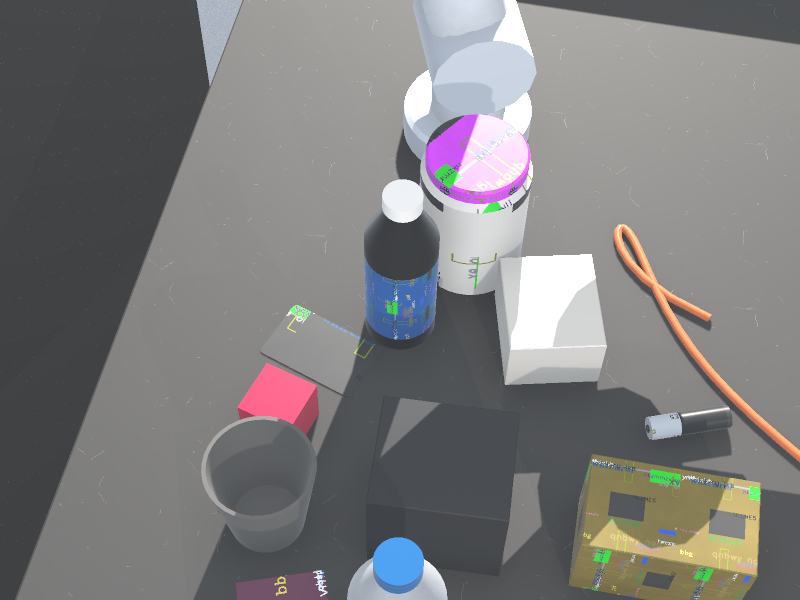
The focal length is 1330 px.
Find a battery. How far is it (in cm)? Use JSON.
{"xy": [688, 422], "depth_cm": 103.1}
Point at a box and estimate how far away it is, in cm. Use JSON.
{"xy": [665, 532], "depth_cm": 91.8}
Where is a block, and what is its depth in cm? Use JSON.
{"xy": [281, 398], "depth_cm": 100.8}
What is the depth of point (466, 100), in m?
1.11
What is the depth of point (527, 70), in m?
1.09
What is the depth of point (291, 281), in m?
1.12
